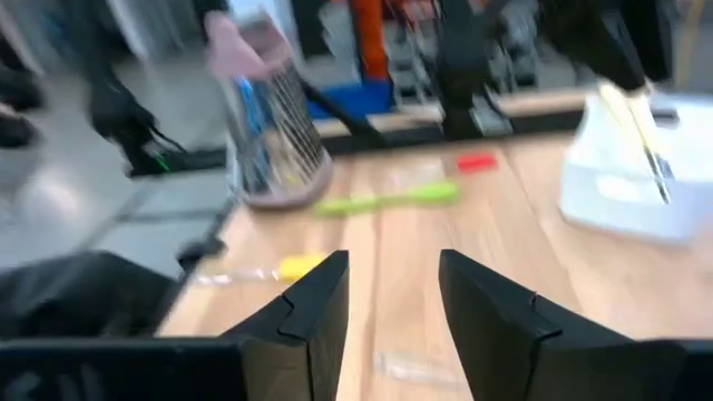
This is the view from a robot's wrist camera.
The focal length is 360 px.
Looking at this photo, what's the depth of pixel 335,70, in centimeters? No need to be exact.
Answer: 268 cm.
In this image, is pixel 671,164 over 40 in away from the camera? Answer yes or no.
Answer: No.
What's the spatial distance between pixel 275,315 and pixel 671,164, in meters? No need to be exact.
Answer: 0.51 m.
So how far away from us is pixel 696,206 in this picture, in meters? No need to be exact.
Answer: 0.33 m.
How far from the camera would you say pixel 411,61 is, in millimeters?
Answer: 2431 mm.
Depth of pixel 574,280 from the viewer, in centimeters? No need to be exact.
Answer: 35 cm.
